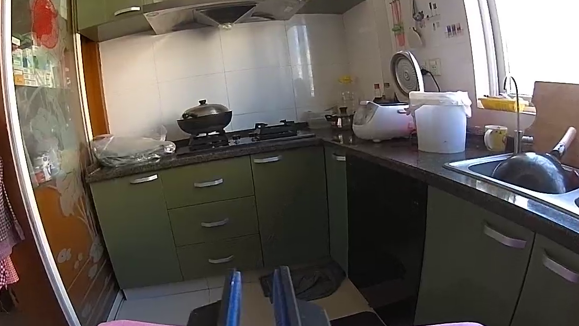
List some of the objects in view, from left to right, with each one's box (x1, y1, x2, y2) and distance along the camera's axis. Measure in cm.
clear plastic bag: [91, 126, 176, 167], 164.0 cm
black wok: [177, 111, 232, 135], 175.4 cm
white rice cooker: [353, 101, 415, 142], 128.9 cm
clear plastic bag: [409, 91, 472, 118], 102.1 cm
white plastic bucket: [410, 91, 471, 154], 97.1 cm

